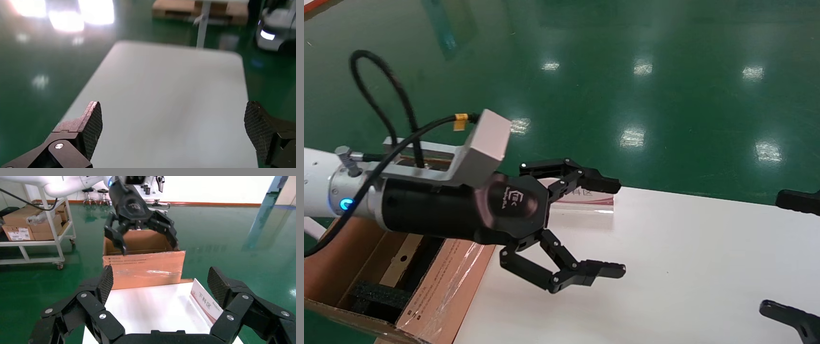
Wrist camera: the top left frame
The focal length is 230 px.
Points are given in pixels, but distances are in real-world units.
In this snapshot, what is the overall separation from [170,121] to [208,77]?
0.841 ft

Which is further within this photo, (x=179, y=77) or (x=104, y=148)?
(x=179, y=77)

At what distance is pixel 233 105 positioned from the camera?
718mm

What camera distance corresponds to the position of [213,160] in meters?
0.578

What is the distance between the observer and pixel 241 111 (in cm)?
70.2

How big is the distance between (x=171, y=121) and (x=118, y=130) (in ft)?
0.512

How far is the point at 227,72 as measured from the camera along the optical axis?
2.783 feet

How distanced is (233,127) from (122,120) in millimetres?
332

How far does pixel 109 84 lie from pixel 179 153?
318 millimetres

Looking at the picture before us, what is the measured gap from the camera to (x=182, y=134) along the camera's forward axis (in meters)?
0.629

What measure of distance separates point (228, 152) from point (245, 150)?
51mm

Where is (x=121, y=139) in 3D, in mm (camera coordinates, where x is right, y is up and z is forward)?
(-71, -149, 602)

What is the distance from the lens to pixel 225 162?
57.7cm

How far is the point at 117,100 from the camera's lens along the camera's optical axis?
27.63 inches

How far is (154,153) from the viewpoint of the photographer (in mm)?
581

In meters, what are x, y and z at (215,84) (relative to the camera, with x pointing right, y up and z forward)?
(0.239, -0.002, 0.789)

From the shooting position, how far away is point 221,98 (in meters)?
0.738

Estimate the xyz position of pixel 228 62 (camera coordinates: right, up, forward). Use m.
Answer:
(0.322, 0.084, 0.894)

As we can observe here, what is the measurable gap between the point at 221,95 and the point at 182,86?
0.133m
